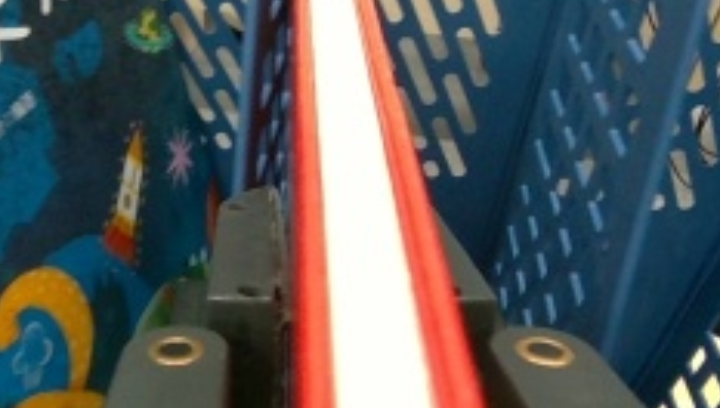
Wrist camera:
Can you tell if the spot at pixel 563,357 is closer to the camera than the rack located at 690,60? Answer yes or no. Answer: Yes.
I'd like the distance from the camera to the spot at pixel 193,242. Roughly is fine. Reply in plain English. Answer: Close to 10 in.
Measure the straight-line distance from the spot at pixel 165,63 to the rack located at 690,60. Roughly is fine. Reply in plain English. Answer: They're about 6 in apart.
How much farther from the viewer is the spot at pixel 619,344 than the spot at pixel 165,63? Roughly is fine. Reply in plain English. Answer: It's 3 in deeper.
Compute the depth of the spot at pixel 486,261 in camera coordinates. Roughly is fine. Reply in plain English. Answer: That's 11 in.
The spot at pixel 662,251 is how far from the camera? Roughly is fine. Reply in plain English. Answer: About 11 in from the camera.
